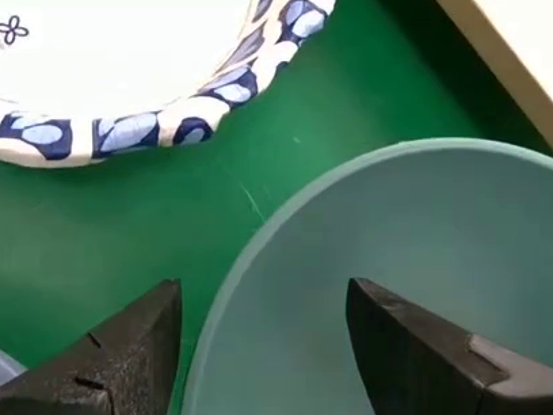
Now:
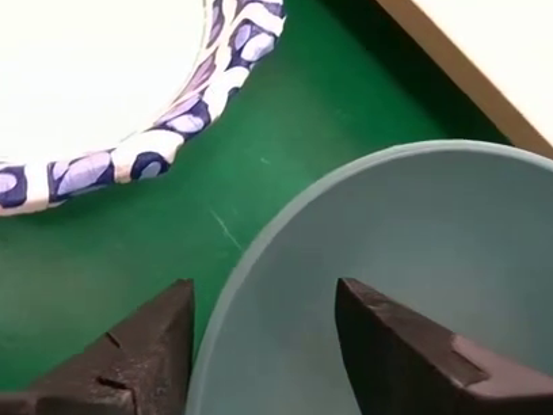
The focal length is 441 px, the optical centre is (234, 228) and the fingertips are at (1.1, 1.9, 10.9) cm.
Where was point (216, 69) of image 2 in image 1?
[264, 42]
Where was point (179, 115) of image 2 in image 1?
[226, 84]
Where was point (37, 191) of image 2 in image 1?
[81, 146]
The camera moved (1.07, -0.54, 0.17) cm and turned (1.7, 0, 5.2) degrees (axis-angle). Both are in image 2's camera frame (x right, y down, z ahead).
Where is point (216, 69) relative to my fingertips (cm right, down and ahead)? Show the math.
Same point in image 1: (264, 42)
Lens distortion: small
With the camera's turn undone = (264, 42) rotated by (-1.7, 0, -5.2) degrees = (247, 55)
Disparity in x = 247 - 216 = 31 px
Pixels from centre = 247 - 234 = 13 px
Depth = (focal length × move right - pixels from centre × move ahead) / disparity = (441 × 1.07 - 13 × 0.17) / 31 = (471.87 - 2.21) / 31 = 469.66 / 31 = 15.2 cm
Right of the camera = (x - centre x) × depth / focal length = (216 - 234) × 15.2 / 441 = -0.6 cm
Down from the camera = (y - centre y) × depth / focal length = (69 - 228) × 15.2 / 441 = -5.5 cm
Offset = (right, down, depth) - fingertips = (-0.6, -5.5, 15.2) - (1.1, 1.9, 10.9) = (-1.7, -7.4, 4.3) cm
Would closing now pinch that exact spot? no
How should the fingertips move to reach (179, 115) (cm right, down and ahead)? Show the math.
Same point in image 1: (226, 84)
Lens distortion: small
With the camera's turn undone = (226, 84) rotated by (-1.7, 0, -5.2) degrees = (214, 100)
Disparity in x = 214 - 179 = 35 px
Pixels from centre = 214 - 234 = -20 px
Depth = (focal length × move right - pixels from centre × move ahead) / disparity = (441 × 1.07 - (-20) × 0.17) / 35 = (471.87 - (-3.4)) / 35 = 475.27 / 35 = 13.6 cm
Right of the camera = (x - centre x) × depth / focal length = (179 - 234) × 13.6 / 441 = -1.7 cm
Down from the camera = (y - centre y) × depth / focal length = (115 - 228) × 13.6 / 441 = -3.5 cm
Offset = (right, down, depth) - fingertips = (-1.7, -3.5, 13.6) - (1.1, 1.9, 10.9) = (-2.8, -5.4, 2.7) cm
Would closing now pinch that exact spot? no
